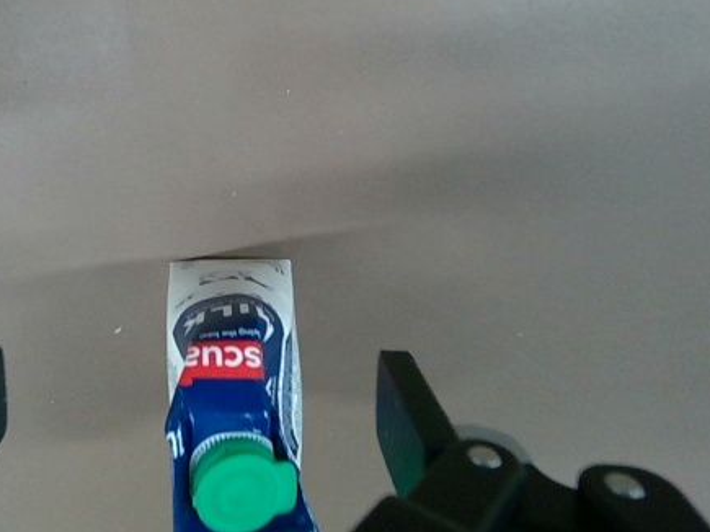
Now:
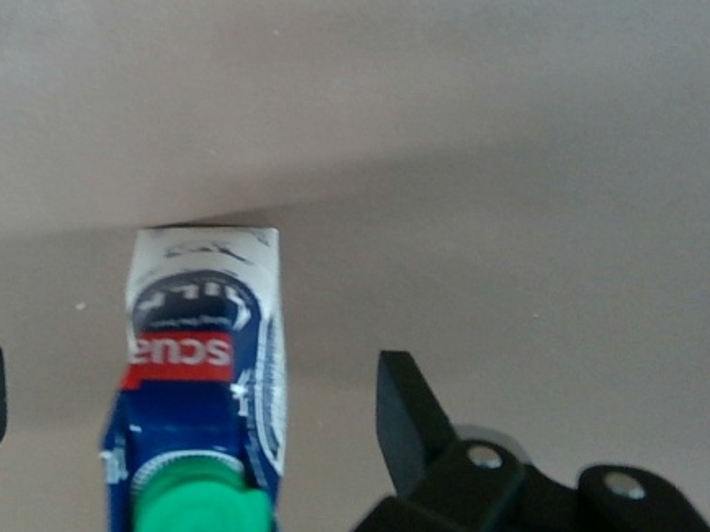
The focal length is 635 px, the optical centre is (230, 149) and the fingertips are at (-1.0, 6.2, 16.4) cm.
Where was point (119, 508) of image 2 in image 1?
[181, 478]
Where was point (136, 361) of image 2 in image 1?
[188, 364]
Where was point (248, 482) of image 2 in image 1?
[280, 456]
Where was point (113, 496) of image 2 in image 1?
[176, 469]
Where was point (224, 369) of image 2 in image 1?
[258, 370]
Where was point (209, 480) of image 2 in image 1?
[250, 453]
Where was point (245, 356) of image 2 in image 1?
[272, 363]
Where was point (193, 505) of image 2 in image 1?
[237, 473]
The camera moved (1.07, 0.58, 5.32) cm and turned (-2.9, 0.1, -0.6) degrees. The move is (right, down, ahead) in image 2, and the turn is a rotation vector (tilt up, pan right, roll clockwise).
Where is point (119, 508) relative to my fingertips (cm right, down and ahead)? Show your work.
Same point in image 1: (181, 478)
Lens distortion: small
Corrected for the turn = (181, 478) rotated by (2.9, -0.1, 0.6) degrees = (178, 438)
Shift in y = 438 - 508 = -70 px
Pixels from centre = 438 - 149 = 289 px
Depth = (focal length * move down - pixels from centre * move ahead) / shift = (635 * 0.58 - 289 * 5.32) / (-70) = (368.3 - 1537.48) / (-70) = -1169.18 / (-70) = 16.7 cm
Right of the camera: about -2.9 cm
Down from the camera: about 9.6 cm
From the fingertips = (right, down, depth) - fingertips = (-2.9, 9.6, 16.7) - (-1.0, 6.2, 16.4) = (-1.9, 3.4, 0.3) cm
Is that point where the fingertips would close? no
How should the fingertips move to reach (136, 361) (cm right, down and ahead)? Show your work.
Same point in image 1: (188, 364)
Lens distortion: small
Corrected for the turn = (188, 364) rotated by (2.9, -0.1, 0.6) degrees = (186, 328)
Shift in x = 186 - 136 = 50 px
Pixels from centre = 186 - 230 = -44 px
Depth = (focal length * move right - pixels from centre * move ahead) / shift = (635 * 1.07 - (-44) * 5.32) / 50 = (679.45 - (-234.08)) / 50 = 913.53 / 50 = 18.3 cm
Right of the camera = (x - centre x) * depth / focal length = (136 - 230) * 18.3 / 635 = -2.7 cm
Down from the camera = (y - centre y) * depth / focal length = (361 - 149) * 18.3 / 635 = 6.1 cm
From the fingertips = (right, down, depth) - fingertips = (-2.7, 6.1, 18.3) - (-1.0, 6.2, 16.4) = (-1.7, -0.1, 1.9) cm
Is that point where the fingertips would close? no
